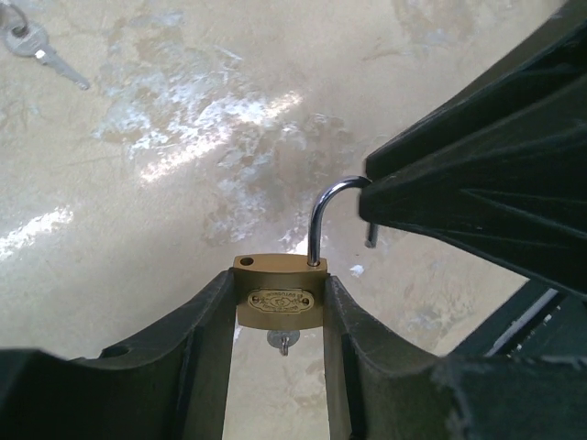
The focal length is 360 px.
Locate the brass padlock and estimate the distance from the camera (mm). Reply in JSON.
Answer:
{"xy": [278, 305], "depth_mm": 144}

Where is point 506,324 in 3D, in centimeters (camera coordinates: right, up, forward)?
(18.4, -9.0, 31.4)

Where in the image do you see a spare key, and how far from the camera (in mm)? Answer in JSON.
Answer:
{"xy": [37, 48], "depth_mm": 189}

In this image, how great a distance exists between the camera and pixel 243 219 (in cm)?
23.1

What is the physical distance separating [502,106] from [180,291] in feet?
0.63

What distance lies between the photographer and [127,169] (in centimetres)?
20.7

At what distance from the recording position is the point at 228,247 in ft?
0.75

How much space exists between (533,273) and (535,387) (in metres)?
0.09

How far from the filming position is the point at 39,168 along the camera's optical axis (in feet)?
0.63

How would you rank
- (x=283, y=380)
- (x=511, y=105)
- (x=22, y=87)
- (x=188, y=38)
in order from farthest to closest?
(x=283, y=380), (x=188, y=38), (x=22, y=87), (x=511, y=105)

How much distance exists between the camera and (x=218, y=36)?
22.3 centimetres

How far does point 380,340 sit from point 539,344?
32.4cm

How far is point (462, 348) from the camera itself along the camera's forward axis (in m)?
0.30

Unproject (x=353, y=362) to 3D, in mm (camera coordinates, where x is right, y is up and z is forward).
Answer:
(11, -27, 70)

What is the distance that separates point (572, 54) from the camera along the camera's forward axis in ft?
0.30

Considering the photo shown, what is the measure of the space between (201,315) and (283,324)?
57 millimetres

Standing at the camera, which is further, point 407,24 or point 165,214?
point 407,24

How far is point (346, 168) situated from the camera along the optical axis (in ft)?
0.84

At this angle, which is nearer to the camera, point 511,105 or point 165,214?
point 511,105
